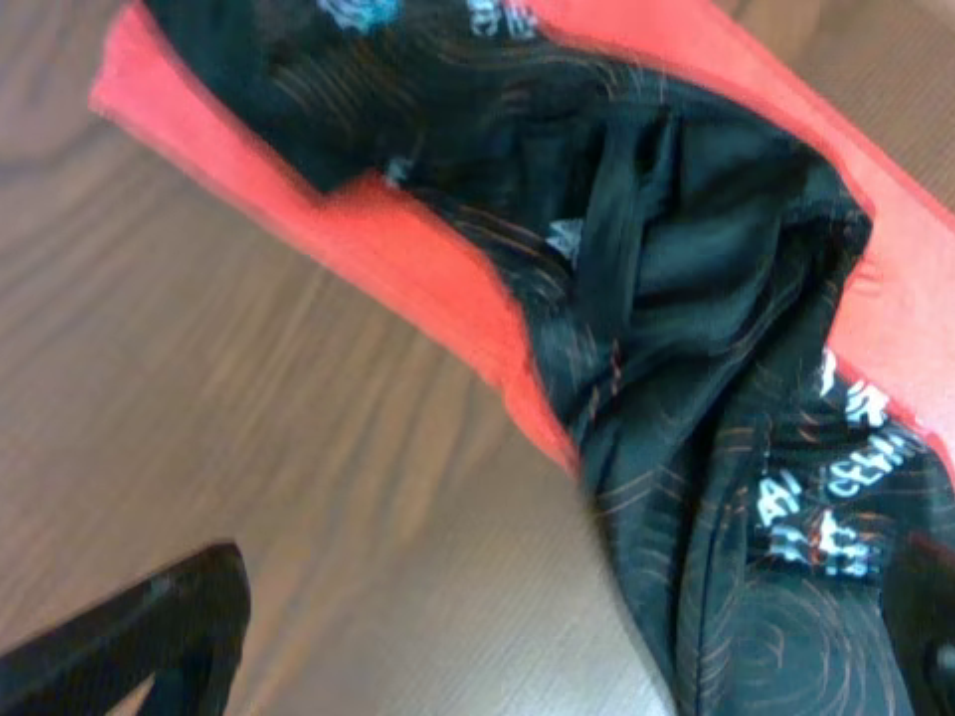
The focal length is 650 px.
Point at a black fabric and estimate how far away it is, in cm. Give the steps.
Pixel: (669, 227)
Endpoints: (560, 419), (850, 198)
Size in the image = √((850 - 560)² + (419 - 198)²) = 365 px
Real size ≈ 17.1 cm
Distance = focal length · real size / size in the image = 650 · 17.1 / 365 = 30.5 cm
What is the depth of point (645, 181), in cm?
30.1
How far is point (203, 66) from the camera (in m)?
0.317
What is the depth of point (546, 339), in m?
0.300
